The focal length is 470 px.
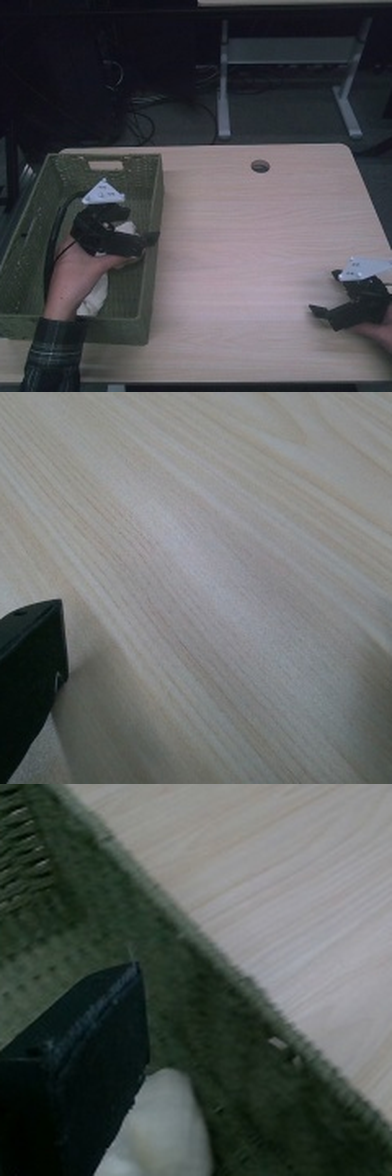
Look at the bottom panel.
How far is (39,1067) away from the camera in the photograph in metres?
0.068

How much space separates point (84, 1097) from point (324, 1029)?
20.9cm

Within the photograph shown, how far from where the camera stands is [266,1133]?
0.223 metres

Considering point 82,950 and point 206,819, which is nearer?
point 82,950

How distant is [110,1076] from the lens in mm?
85

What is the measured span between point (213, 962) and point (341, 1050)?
135 mm

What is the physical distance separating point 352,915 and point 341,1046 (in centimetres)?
9.7

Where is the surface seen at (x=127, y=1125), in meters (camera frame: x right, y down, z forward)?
(-0.029, 0.065, 0.221)

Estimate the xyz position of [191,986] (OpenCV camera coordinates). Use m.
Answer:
(-0.001, 0.003, 0.193)

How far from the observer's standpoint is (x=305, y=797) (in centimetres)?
37.0

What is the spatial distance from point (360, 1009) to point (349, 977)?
0.075ft

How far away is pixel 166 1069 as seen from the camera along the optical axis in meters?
0.241

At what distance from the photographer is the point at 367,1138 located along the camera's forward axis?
0.413 feet

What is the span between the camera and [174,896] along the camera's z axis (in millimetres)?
327

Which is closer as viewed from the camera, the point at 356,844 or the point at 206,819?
the point at 356,844

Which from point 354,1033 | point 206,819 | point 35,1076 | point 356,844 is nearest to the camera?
point 35,1076

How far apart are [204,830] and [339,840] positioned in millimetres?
104

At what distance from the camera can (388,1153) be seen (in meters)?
0.120

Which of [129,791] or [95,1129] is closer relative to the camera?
[95,1129]

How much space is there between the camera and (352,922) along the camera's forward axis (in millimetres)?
302

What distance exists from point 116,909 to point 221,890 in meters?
0.114

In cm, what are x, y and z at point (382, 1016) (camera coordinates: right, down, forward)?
(11.1, 2.2, 26.5)

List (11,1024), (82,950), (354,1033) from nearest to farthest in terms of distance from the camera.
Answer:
(354,1033) → (11,1024) → (82,950)
